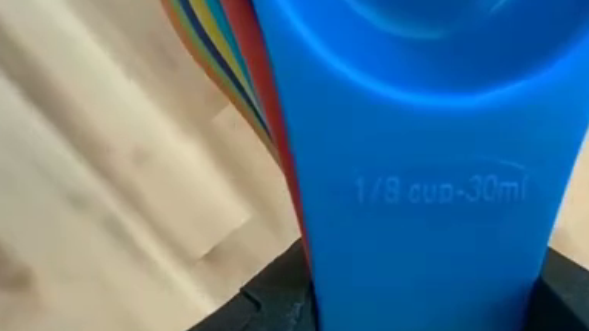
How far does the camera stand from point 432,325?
7.9cm

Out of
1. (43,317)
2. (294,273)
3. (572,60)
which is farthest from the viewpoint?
(43,317)

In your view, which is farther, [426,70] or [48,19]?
[48,19]

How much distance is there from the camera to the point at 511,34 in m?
0.063

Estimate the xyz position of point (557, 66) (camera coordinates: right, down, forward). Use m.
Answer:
(0.034, -0.013, 0.060)

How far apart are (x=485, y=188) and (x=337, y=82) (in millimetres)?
25

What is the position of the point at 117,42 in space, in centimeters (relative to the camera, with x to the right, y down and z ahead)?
(-8.1, -5.7, 24.2)

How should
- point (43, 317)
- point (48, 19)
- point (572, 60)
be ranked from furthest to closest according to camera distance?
1. point (43, 317)
2. point (48, 19)
3. point (572, 60)

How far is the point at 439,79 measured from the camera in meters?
0.063

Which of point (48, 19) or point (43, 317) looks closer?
point (48, 19)

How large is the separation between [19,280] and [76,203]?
48 millimetres

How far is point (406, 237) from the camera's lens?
7.1cm

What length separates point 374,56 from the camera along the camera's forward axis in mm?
63

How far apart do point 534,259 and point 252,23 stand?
0.174ft

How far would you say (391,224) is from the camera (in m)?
0.070

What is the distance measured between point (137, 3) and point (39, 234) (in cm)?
12.1

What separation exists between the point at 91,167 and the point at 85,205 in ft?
0.063

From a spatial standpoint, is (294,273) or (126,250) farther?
(126,250)

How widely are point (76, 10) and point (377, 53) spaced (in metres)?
0.214

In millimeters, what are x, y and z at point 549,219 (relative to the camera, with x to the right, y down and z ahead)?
(37, 8, 69)

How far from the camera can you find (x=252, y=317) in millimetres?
66

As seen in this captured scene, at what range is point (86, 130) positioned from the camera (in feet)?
0.817

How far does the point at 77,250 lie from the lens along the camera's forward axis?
0.850 ft
